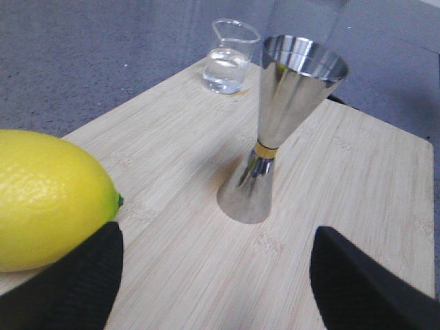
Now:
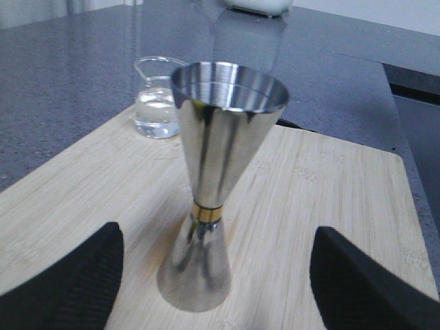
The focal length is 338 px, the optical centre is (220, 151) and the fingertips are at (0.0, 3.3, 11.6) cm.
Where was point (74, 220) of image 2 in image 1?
[157, 144]
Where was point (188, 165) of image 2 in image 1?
[260, 111]
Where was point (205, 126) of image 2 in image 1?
[282, 83]
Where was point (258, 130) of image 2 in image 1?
[319, 93]
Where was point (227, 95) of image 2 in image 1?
[299, 64]
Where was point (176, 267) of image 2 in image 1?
[235, 187]
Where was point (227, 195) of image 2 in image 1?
[283, 140]
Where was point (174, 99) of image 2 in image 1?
[263, 60]
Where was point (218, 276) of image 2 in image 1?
[264, 200]
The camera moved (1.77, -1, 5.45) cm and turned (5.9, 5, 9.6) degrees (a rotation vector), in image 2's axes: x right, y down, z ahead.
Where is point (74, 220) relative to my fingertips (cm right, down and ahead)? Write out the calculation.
Same point in image 1: (157, 144)
Lens distortion: small
Without the rotation = (157, 144) rotated by (-5.9, -5, -9.6) degrees = (128, 192)
Disparity in x = 128 - 74 = 54 px
Pixels from centre = 128 - 220 = -92 px
Depth = (focal length * move right - pixels from centre * move ahead) / disparity = (338 * 1.77 - (-92) * 5.45) / 54 = (598.26 - (-501.4)) / 54 = 1099.66 / 54 = 20.4 cm
Right of the camera = (x - centre x) * depth / focal length = (74 - 220) * 20.4 / 338 = -8.8 cm
Down from the camera = (y - centre y) * depth / focal length = (220 - 151) * 20.4 / 338 = 4.2 cm
Offset = (right, down, depth) - fingertips = (-8.8, 4.2, 20.4) - (0.0, 3.3, 11.6) = (-8.8, 0.9, 8.8) cm
Between the fingers? no
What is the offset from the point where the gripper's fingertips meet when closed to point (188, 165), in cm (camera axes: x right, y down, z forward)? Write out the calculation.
Same point in image 1: (260, 111)
Lens distortion: small
Without the rotation = (260, 111) rotated by (-5.9, -5, -9.6) degrees = (226, 142)
Disparity in x = 226 - 188 = 38 px
Pixels from centre = 226 - 220 = 6 px
Depth = (focal length * move right - pixels from centre * move ahead) / disparity = (338 * 1.77 - 6 * 5.45) / 38 = (598.26 - 32.7) / 38 = 565.56 / 38 = 14.9 cm
Right of the camera = (x - centre x) * depth / focal length = (188 - 220) * 14.9 / 338 = -1.4 cm
Down from the camera = (y - centre y) * depth / focal length = (165 - 151) * 14.9 / 338 = 0.6 cm
Offset = (right, down, depth) - fingertips = (-1.4, 0.6, 14.9) - (0.0, 3.3, 11.6) = (-1.4, -2.7, 3.3) cm
Between the fingers? no
